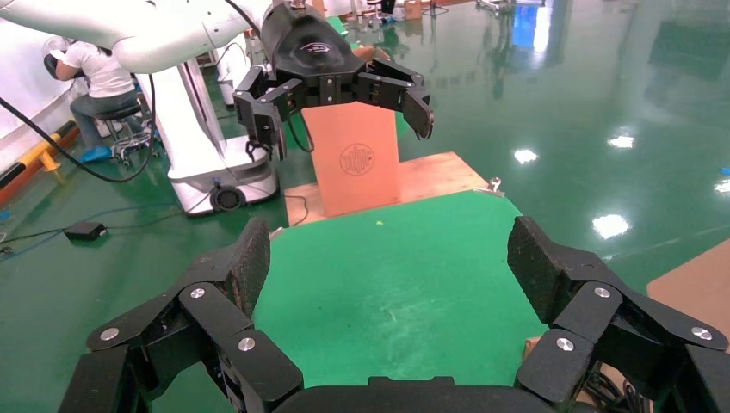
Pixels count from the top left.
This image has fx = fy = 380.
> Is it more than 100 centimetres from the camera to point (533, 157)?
Yes
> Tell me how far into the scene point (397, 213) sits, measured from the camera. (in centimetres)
About 86.7 centimetres
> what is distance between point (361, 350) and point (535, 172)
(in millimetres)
About 1591 millimetres
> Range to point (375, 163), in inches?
About 60.2 inches
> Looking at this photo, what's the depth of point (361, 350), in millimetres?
About 587 millimetres
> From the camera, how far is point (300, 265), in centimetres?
About 75.8 centimetres
